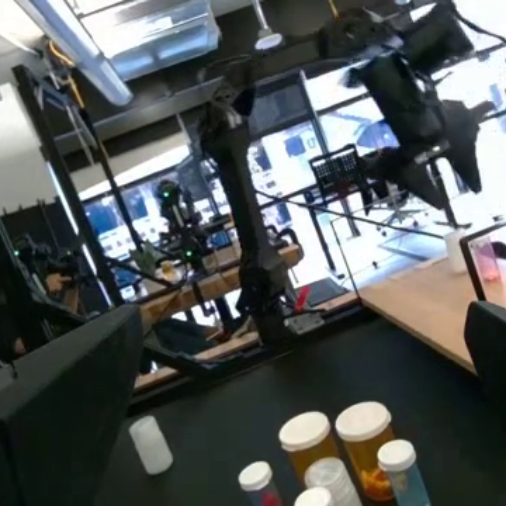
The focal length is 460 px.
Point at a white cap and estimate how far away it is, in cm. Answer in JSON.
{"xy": [363, 420], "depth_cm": 36.8}
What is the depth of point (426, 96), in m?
0.552
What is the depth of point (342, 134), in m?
3.531
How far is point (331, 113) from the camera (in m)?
3.525
